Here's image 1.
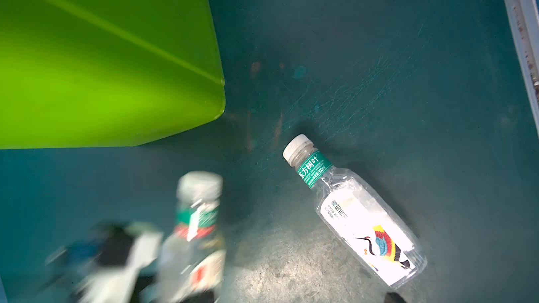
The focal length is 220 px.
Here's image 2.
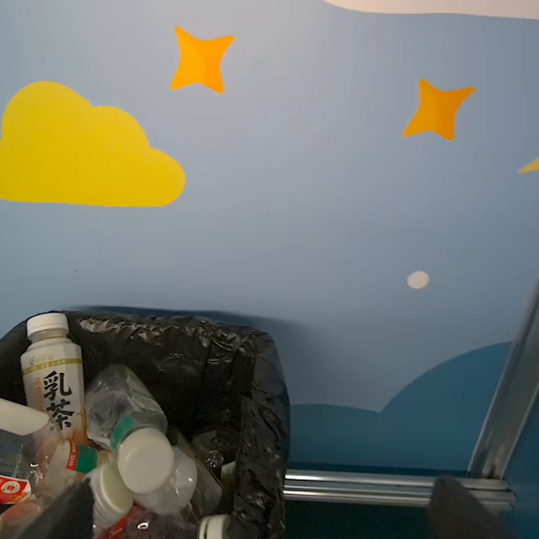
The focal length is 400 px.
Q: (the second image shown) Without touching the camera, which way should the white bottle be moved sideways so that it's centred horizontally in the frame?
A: right
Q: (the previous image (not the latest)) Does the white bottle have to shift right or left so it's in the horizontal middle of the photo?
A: left
